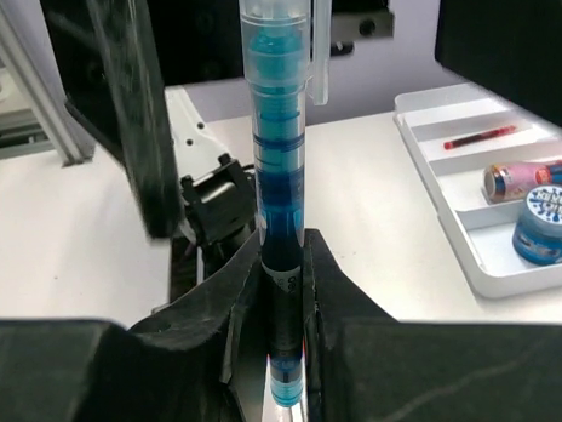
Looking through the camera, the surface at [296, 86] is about 8.5 centimeters away.
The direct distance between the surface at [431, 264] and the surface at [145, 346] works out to 54.9 centimeters.
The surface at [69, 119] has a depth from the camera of 76.0 centimeters.
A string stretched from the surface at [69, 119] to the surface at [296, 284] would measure 74.4 centimeters.
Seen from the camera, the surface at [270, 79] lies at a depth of 8.3 centimeters.
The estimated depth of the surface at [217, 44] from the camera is 14.1 centimeters.
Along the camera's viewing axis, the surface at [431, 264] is 55.6 centimeters out.
